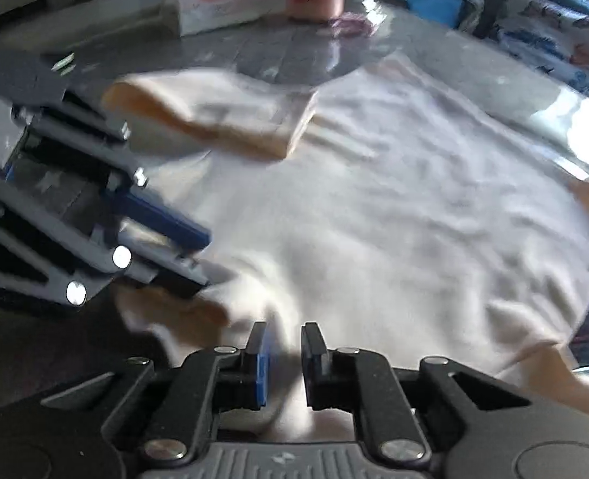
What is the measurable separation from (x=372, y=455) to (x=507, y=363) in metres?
0.144

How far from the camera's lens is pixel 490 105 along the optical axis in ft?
1.214

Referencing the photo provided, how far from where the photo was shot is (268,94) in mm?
305

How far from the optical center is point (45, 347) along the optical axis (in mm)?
173

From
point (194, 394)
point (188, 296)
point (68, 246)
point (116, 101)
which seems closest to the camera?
point (194, 394)

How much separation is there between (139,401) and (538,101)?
49.5cm

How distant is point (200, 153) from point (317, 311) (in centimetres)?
14.3

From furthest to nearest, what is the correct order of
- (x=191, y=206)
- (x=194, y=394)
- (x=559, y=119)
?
(x=559, y=119), (x=191, y=206), (x=194, y=394)

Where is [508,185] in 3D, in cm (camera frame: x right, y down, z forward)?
(16.4, -4.1, 27.6)

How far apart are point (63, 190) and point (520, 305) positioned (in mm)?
307

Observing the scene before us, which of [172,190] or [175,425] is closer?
[175,425]

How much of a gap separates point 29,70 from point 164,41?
35.2 centimetres

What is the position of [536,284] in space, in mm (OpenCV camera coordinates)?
(146, 28, 211)

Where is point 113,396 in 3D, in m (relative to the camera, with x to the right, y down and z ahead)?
(-0.035, 0.031, 0.070)

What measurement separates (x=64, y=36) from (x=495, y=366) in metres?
3.574

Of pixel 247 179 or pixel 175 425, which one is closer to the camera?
pixel 175 425

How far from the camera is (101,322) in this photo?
0.612 ft

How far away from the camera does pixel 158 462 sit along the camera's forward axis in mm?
53

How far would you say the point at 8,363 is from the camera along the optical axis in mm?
164

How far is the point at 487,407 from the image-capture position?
0.072 meters

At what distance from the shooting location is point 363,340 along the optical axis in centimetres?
18.3

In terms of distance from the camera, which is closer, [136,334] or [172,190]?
[136,334]

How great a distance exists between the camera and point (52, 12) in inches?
129.04
